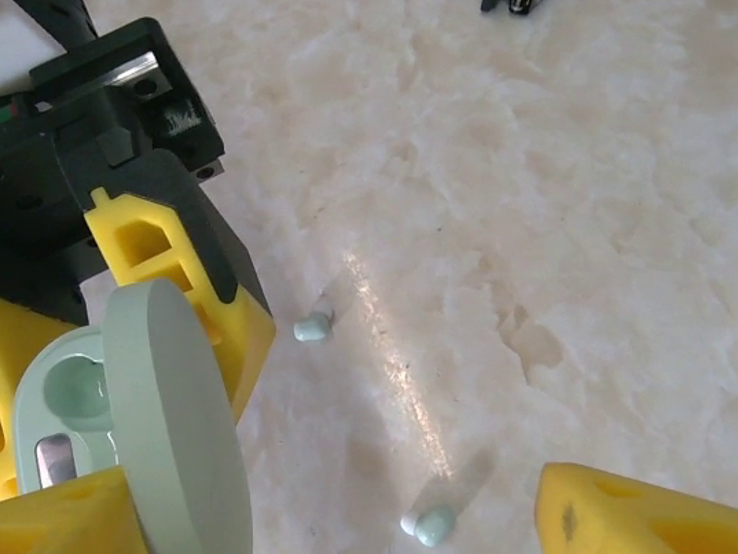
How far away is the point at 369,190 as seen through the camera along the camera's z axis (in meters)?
0.361

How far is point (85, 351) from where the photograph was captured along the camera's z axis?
4.62 inches

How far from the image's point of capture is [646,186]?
33.1cm

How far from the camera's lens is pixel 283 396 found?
12.55 inches

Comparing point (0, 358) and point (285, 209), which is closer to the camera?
point (0, 358)

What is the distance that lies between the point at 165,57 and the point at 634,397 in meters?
0.274

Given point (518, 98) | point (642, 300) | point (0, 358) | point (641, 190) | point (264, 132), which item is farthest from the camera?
point (264, 132)

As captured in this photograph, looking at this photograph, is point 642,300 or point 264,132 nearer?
point 642,300

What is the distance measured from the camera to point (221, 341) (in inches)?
4.87

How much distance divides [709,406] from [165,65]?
0.974ft

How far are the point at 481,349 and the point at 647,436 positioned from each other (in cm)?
9.4

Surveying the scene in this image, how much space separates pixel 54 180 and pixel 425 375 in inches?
8.83

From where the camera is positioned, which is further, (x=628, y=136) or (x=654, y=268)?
(x=628, y=136)

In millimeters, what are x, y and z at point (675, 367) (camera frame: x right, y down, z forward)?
(163, 49, 292)

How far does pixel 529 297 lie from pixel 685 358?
0.086 metres

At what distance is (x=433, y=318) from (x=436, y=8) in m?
0.240

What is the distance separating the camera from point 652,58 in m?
0.362

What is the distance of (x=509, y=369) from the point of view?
0.305m

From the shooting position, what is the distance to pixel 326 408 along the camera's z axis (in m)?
0.312

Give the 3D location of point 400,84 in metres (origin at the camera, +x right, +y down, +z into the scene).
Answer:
(0.022, -0.137, 0.387)

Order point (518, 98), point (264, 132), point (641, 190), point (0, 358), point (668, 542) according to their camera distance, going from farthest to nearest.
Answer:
point (264, 132) → point (518, 98) → point (641, 190) → point (0, 358) → point (668, 542)

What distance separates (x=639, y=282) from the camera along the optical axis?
0.312 meters

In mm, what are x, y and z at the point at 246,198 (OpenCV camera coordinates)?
(-85, -54, 374)
